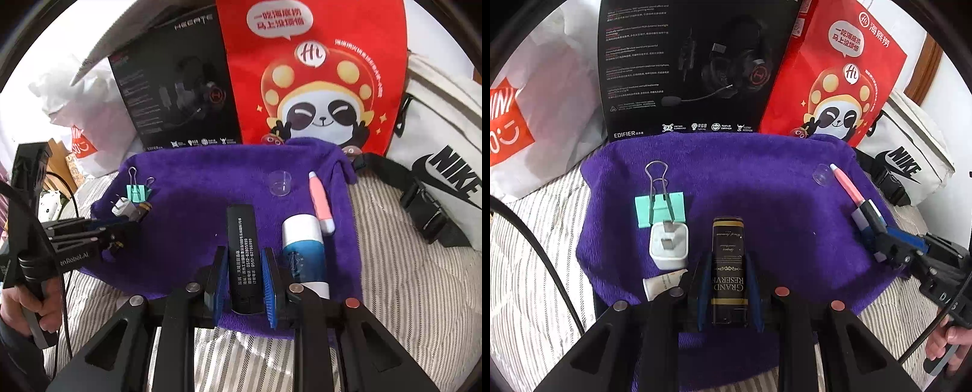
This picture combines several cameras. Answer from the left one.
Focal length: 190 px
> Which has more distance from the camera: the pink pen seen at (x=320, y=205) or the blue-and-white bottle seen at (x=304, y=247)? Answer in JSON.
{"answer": "pink pen"}
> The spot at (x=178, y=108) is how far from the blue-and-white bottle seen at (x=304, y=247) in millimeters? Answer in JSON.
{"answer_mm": 267}
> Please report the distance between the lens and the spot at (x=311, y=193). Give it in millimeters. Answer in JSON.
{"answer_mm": 210}
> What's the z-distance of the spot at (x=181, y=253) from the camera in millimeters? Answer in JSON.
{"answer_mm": 188}
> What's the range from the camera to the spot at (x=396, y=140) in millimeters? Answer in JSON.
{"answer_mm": 190}
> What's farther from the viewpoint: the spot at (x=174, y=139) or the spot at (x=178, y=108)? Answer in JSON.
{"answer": "spot at (x=174, y=139)"}
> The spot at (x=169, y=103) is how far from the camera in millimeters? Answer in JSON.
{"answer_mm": 248}
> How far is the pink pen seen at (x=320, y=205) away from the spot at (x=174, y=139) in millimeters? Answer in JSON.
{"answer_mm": 269}
